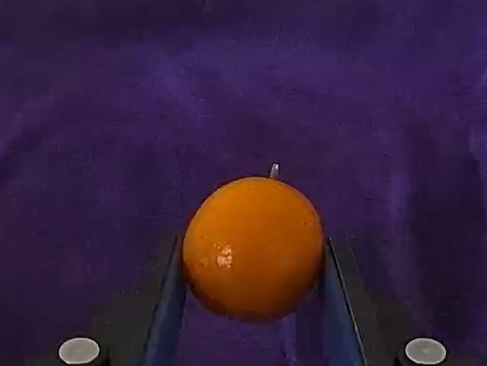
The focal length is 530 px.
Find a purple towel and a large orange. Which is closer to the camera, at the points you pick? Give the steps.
Purple towel: pixel (29, 132), depth ≈ 23.0 cm
Large orange: pixel (252, 240), depth ≈ 10.2 cm
Depths: 10.2 < 23.0
Closer: large orange
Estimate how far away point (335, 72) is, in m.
0.222
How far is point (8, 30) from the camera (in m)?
0.266
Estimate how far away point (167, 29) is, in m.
0.248
